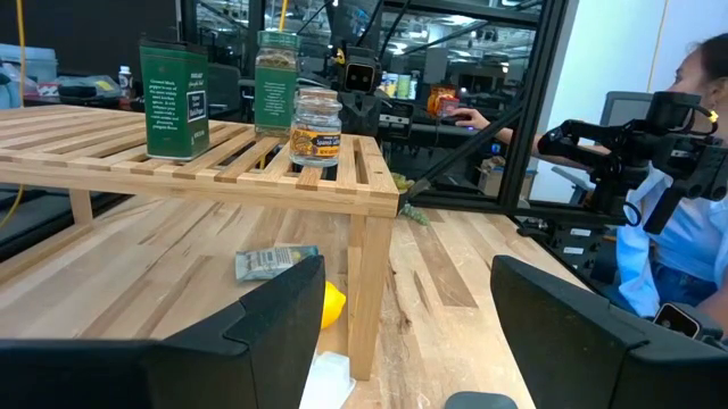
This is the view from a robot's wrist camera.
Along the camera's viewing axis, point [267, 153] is 33.5cm out.
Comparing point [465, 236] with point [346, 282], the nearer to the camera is point [346, 282].
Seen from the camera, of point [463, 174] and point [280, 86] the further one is point [463, 174].
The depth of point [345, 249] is 54.0cm.
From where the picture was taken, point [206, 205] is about 62.6cm away.
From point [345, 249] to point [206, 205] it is 26.5cm.
